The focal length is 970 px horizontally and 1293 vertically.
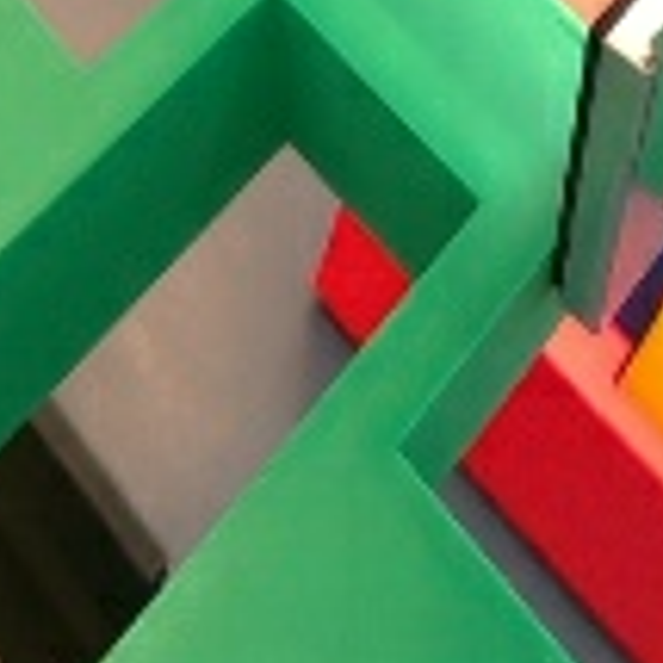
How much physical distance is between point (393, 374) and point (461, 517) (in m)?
0.195

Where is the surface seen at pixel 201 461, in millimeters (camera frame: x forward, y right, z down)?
(297, -39, 29)

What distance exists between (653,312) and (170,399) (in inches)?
5.97

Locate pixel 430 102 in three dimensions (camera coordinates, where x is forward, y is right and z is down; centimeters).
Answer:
(14.6, 1.5, -2.6)

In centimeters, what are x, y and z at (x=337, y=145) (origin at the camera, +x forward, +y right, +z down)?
(16.3, 0.1, -2.4)

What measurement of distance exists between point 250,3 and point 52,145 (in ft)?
0.115

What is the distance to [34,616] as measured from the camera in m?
0.249

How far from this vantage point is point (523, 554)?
0.318 metres

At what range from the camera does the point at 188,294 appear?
1.075ft

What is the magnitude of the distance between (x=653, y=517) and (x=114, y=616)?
0.510 ft

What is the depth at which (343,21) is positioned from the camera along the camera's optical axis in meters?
0.152

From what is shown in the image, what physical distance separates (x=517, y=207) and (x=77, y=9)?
28.7 centimetres

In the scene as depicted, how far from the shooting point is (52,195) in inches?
5.73

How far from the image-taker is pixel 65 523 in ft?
0.767

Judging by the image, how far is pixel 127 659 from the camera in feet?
0.386

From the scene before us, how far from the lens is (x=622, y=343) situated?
0.990 ft

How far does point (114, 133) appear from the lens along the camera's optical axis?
0.147 m

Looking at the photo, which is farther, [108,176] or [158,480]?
[158,480]

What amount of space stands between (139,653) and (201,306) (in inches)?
8.40
